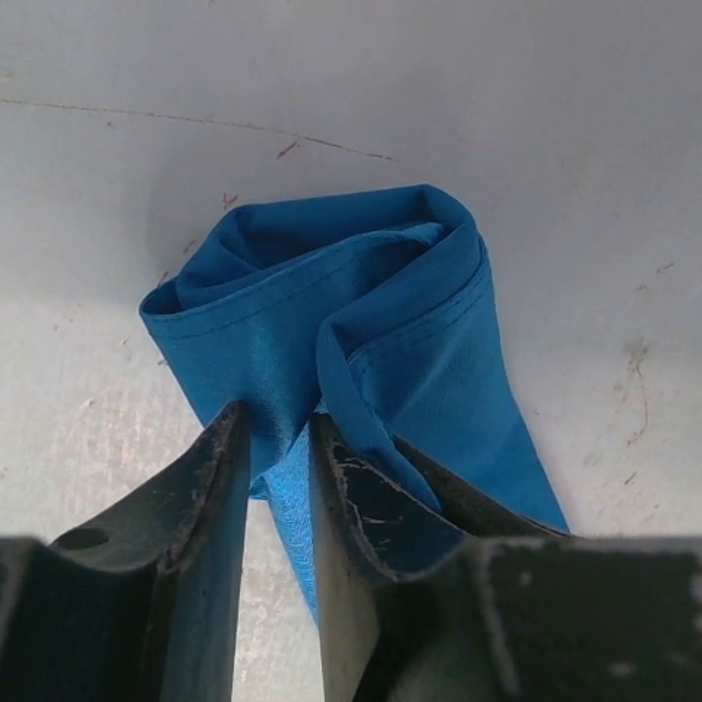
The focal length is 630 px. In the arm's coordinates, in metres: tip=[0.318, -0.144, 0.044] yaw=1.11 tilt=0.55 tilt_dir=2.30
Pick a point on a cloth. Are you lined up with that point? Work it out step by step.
Cloth: at (322, 313)
Spot straight below the gripper: (274, 428)
Error right in the picture ≈ 0.010 m
Error up in the picture ≈ 0.029 m
Picture right, in the arm's axes = (cos(yaw), sin(yaw)) = (cos(1.11), sin(1.11)) = (0.445, 0.896)
Picture up, in the arm's axes = (-sin(yaw), cos(yaw)) = (-0.896, 0.445)
Move = error right × picture right + error up × picture up = 0.010 × (0.445, 0.896) + 0.029 × (-0.896, 0.445) = (-0.022, 0.022) m
New position = tip + move = (0.318, -0.144) + (-0.022, 0.022) = (0.296, -0.122) m
Length of the move = √((-0.022)² + 0.022²) = 0.031 m
Lined up (within 0.02 m)? 0.031 ≥ 0.02, so no
